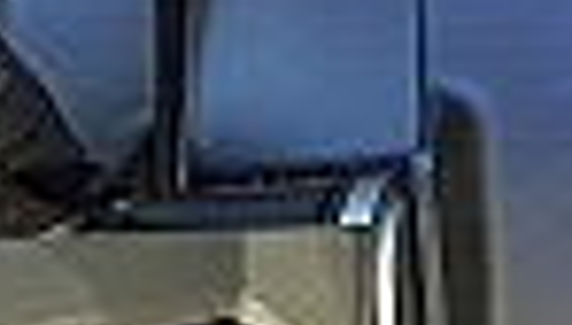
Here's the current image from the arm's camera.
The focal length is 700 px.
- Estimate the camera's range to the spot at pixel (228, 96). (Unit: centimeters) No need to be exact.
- Estimated at 48 centimeters.
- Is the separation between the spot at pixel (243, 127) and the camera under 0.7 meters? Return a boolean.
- True
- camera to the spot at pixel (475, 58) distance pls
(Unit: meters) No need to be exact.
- Roughly 0.39 meters.
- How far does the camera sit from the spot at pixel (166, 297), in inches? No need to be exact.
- The spot at pixel (166, 297) sits about 9 inches away.
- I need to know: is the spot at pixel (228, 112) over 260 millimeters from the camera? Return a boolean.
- True
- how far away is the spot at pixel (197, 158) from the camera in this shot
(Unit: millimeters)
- 490 millimeters.
